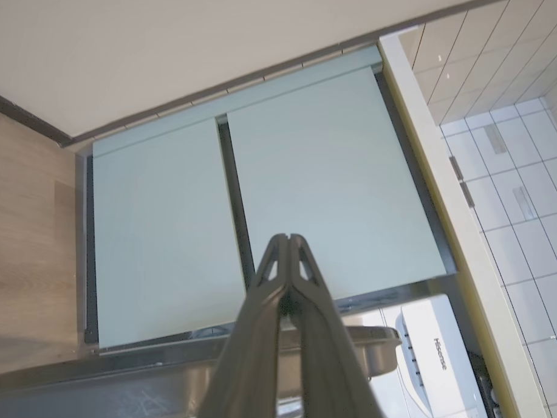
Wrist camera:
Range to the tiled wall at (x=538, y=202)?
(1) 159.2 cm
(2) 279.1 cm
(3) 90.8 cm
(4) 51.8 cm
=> (3) 90.8 cm
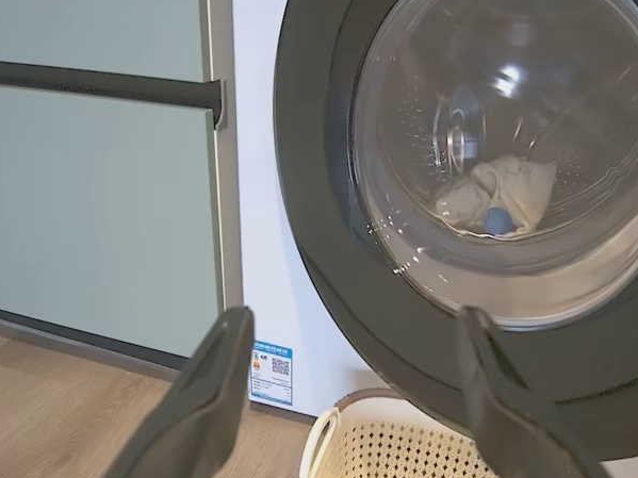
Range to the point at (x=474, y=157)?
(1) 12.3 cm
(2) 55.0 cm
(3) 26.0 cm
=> (2) 55.0 cm
